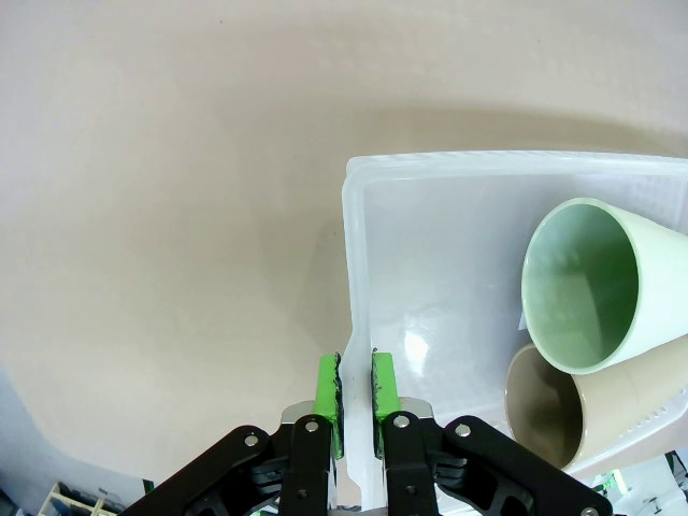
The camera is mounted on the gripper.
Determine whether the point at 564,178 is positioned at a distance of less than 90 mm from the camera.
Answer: no
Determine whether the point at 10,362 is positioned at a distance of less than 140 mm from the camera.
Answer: no
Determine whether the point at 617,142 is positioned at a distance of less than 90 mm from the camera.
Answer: no
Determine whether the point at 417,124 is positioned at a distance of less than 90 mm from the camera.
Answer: no
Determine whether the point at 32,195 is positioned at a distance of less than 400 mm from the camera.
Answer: yes
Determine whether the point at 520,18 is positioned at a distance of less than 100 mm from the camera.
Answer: no
